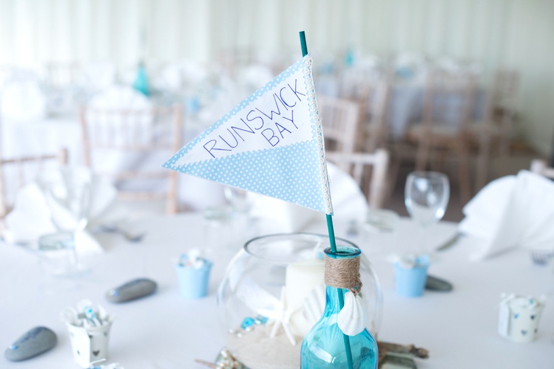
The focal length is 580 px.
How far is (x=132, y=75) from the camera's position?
3.83 metres

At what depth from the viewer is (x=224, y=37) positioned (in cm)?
673

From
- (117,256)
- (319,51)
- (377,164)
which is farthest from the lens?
(319,51)

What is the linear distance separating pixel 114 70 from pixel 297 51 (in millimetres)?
3378

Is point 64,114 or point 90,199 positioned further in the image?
point 64,114

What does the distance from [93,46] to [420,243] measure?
15.3ft

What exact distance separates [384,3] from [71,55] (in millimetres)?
3901

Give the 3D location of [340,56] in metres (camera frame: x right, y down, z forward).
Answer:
(0.72, -1.45, 6.60)

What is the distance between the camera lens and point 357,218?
4.58 feet

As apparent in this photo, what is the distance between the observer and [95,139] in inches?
96.5

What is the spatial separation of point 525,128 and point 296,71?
6.84 meters

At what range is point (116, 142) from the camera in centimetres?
246

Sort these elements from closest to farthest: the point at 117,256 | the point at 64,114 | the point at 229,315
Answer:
the point at 229,315 → the point at 117,256 → the point at 64,114

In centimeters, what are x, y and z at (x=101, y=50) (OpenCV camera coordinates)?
(-161, -123, 534)

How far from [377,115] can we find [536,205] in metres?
2.56

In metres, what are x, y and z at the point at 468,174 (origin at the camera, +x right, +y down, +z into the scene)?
(1.68, -0.09, 5.09)

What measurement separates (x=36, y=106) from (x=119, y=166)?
0.52 metres

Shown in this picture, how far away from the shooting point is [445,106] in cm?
430

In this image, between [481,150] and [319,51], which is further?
[319,51]

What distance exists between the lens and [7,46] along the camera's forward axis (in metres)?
4.54

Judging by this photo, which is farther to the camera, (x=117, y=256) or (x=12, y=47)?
(x=12, y=47)

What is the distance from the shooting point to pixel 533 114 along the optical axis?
6.71 metres

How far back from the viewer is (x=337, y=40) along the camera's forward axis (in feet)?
23.7
